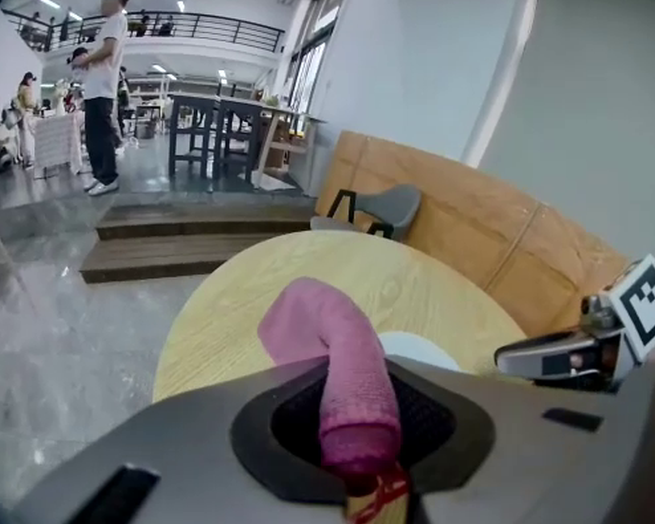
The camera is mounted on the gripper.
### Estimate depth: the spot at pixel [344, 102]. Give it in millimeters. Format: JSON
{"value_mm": 1660}

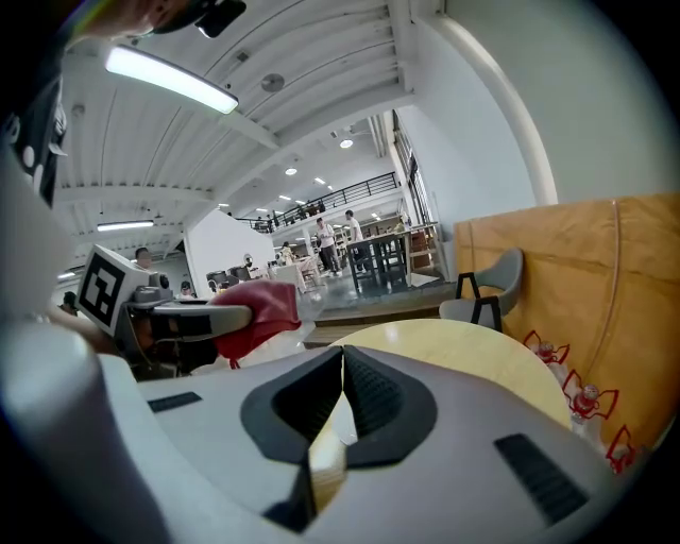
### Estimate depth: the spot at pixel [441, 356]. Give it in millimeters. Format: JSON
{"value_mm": 315}

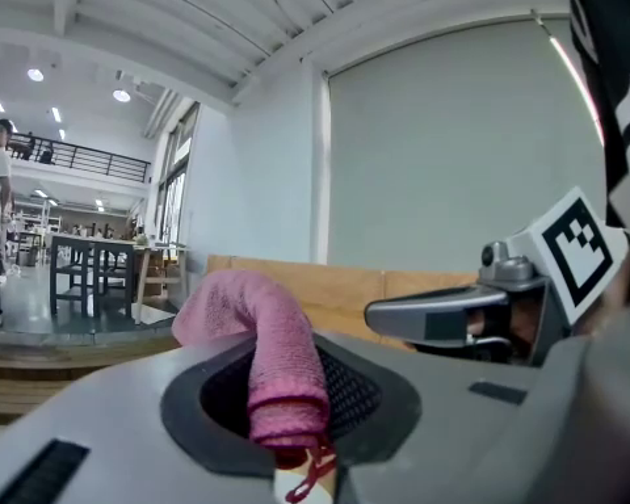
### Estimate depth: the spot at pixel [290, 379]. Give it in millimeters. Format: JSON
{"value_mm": 67}

